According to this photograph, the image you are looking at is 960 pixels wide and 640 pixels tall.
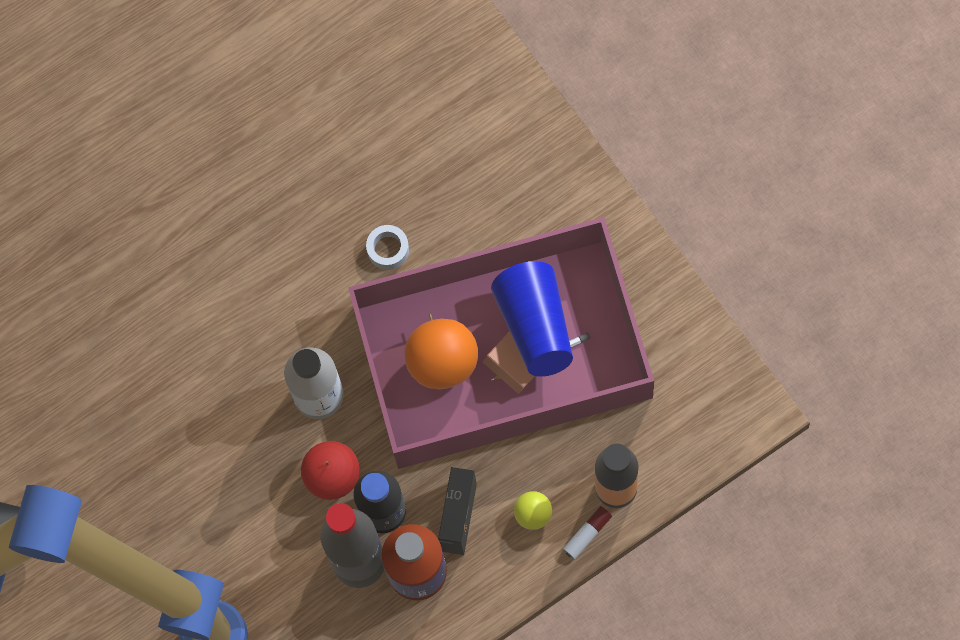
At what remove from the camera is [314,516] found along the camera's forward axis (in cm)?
311.5

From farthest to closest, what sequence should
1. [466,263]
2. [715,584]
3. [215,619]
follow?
[715,584] > [466,263] > [215,619]

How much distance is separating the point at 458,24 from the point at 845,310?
1.08 metres

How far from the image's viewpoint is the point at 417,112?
10.655ft

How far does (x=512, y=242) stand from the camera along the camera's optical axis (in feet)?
10.23

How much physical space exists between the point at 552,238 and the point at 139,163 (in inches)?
19.84

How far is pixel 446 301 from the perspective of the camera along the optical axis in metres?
3.18

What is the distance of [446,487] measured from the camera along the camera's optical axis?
3.12 meters

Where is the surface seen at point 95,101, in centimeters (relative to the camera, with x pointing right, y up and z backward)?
(-45.5, 25.8, -326.9)

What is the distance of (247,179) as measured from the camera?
127.28 inches

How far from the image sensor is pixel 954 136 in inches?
165.59

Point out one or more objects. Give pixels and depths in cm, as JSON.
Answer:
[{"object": "bottle", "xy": [414, 562], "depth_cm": 297.2}]

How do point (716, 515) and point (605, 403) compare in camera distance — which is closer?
point (605, 403)

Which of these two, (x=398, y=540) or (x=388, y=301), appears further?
(x=388, y=301)

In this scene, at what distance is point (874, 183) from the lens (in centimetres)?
419.0

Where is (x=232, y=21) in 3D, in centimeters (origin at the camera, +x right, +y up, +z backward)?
(-29.5, 35.5, -329.0)

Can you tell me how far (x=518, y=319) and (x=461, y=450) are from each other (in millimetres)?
166

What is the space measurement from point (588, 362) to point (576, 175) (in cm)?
22.7
